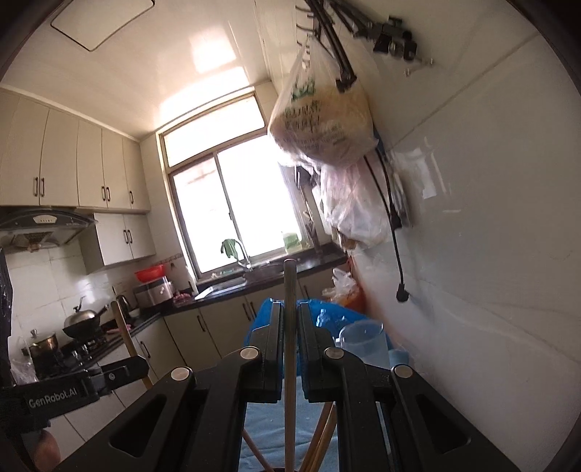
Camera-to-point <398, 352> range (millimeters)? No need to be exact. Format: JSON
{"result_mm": 469}
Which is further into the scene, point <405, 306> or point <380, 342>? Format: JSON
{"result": "point <405, 306>"}
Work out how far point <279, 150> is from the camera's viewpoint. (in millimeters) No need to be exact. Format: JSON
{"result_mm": 506}
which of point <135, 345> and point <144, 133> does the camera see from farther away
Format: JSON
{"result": "point <144, 133>"}
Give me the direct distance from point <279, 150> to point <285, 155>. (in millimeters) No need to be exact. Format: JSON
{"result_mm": 19}
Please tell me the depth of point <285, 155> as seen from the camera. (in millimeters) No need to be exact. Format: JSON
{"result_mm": 510}
